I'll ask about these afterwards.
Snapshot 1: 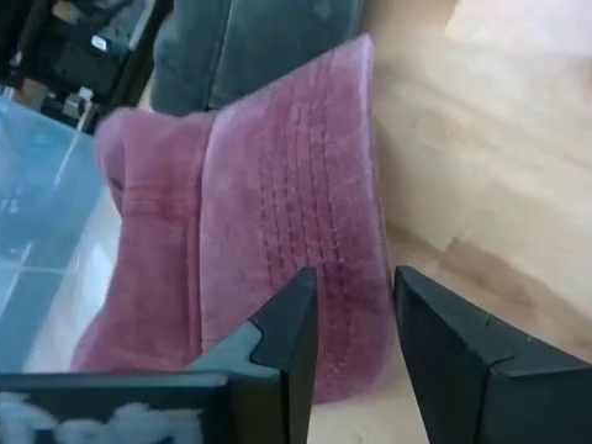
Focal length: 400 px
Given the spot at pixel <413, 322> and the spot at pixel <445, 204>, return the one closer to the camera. The spot at pixel <413, 322>.
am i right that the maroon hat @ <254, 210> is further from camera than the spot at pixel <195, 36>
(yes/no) No.
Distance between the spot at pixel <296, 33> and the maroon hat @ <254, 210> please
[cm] 10.5 cm.
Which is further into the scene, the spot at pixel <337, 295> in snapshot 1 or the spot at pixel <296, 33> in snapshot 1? The spot at pixel <296, 33> in snapshot 1.
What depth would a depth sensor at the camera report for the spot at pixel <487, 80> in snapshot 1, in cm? 13.5 cm.
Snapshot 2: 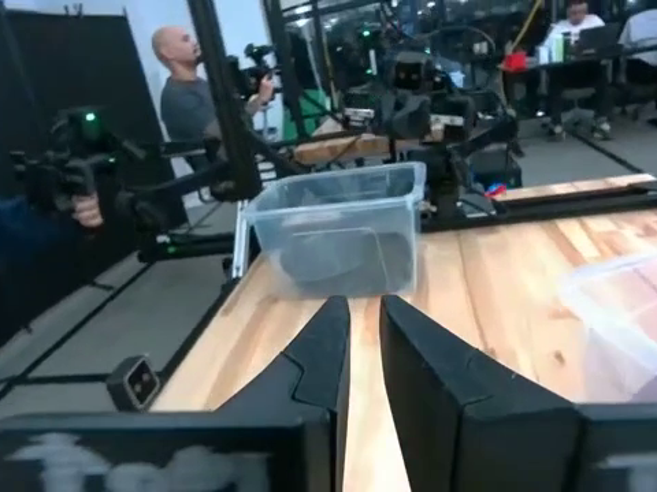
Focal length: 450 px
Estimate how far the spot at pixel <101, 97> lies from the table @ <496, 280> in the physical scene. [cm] 300.5 cm.
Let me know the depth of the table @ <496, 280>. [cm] 61.6 cm.
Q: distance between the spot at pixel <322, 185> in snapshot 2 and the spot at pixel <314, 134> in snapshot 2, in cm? 137.2 cm.
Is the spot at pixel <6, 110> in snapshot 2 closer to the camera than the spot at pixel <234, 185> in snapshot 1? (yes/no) No.
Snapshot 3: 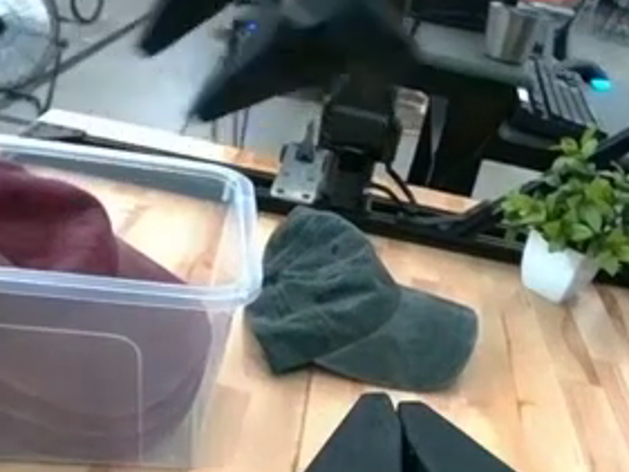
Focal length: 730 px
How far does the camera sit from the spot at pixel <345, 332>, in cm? 60.1 cm.
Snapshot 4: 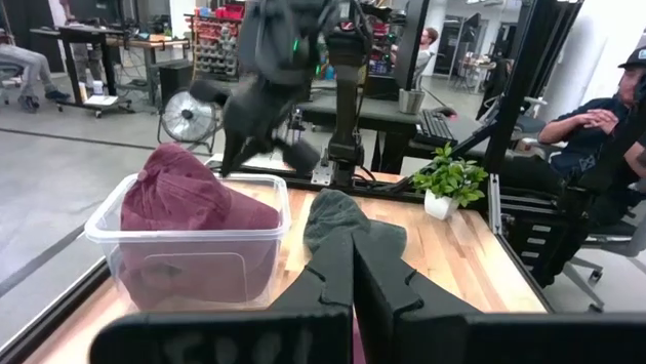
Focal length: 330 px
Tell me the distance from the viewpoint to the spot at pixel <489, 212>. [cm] 79.3 cm.
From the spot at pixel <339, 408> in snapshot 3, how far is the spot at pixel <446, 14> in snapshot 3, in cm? 91.3 cm.
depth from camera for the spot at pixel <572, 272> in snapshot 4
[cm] 192.2 cm.
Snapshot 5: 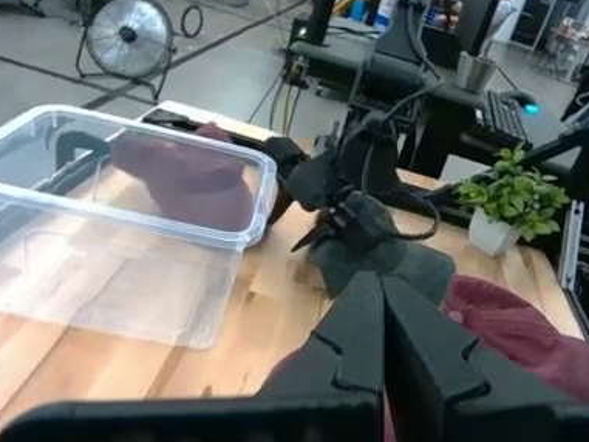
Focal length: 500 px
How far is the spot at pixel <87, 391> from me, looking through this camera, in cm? 43.3 cm.
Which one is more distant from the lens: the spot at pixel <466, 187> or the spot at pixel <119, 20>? The spot at pixel <119, 20>.
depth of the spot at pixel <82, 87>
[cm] 272.7 cm.
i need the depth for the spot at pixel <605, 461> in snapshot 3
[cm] 56.5 cm.
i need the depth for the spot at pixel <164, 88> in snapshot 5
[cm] 291.7 cm.
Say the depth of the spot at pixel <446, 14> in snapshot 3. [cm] 127.0 cm.
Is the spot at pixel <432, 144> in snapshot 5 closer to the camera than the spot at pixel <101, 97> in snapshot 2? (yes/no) Yes.
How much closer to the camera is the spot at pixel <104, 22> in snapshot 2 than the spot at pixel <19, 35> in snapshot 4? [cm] 64.5 cm.
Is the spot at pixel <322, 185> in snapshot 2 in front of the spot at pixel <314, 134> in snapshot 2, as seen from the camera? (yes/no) Yes.
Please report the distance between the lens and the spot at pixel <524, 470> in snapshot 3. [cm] 54.0 cm.
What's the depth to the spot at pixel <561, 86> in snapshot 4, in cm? 357.7 cm.
